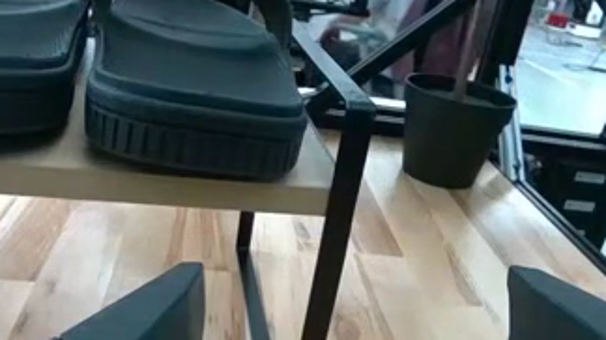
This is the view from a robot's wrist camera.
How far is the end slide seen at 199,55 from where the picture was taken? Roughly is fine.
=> approx. 259 millimetres
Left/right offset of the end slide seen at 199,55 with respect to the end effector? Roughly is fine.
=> 58 millimetres left
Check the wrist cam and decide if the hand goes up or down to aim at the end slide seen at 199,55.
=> up
